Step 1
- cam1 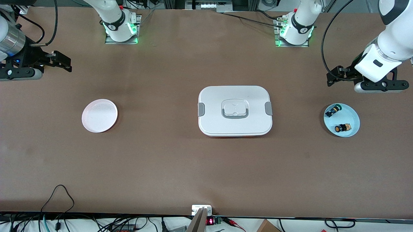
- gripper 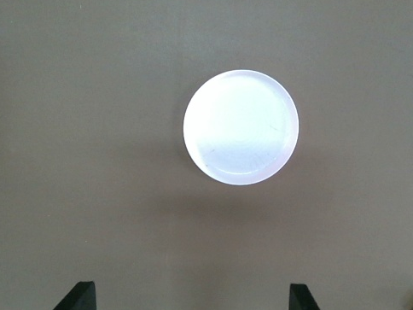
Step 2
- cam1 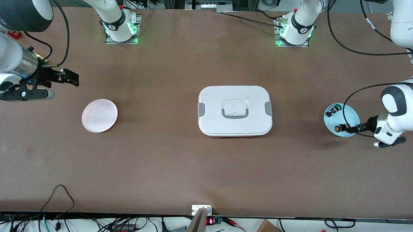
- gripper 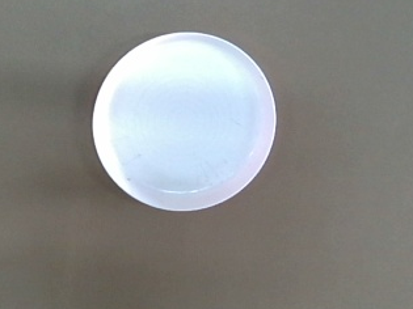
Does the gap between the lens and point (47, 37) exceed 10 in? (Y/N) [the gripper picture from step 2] Y
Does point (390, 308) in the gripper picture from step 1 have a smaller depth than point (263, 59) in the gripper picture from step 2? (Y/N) N
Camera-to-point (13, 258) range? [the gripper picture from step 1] 23.6 in
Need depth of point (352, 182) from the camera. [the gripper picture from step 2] 22.7 in
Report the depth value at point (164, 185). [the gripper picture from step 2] 21.1 in
